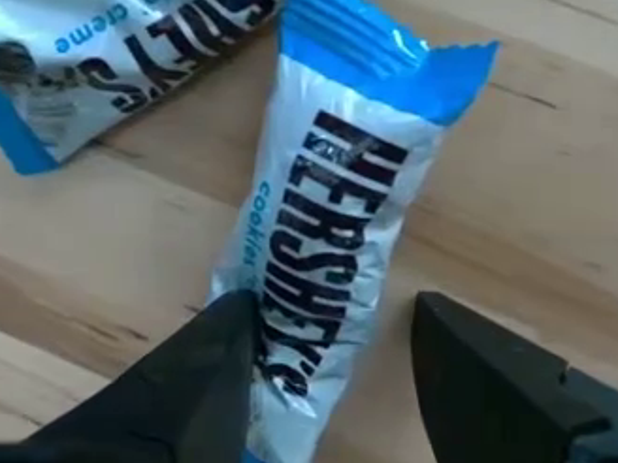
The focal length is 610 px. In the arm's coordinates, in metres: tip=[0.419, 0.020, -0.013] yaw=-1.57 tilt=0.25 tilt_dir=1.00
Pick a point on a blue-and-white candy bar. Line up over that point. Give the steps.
Blue-and-white candy bar: pixel (323, 239)
Going straight down, the gripper lands at: (340, 314)
Offset right in the picture: about -0.001 m
Offset up in the picture: about 0.018 m
Picture right, in the arm's axes = (cos(yaw), sin(yaw)) = (cos(-1.57), sin(-1.57)) = (0.001, -1.000)
Picture up, in the arm's axes = (-sin(yaw), cos(yaw)) = (1.000, 0.001)
Move = offset right * picture right + offset up * picture up = -0.001 * (0.001, -1.000) + 0.018 * (1.000, 0.001) = (0.018, 0.001) m
New position = tip + move = (0.419, 0.020) + (0.018, 0.001) = (0.437, 0.021) m
Distance to move = sqrt(0.018^2 + 0.001^2) = 0.018 m
Lined up already (within 0.02 m)? 0.018 < 0.02, so yes
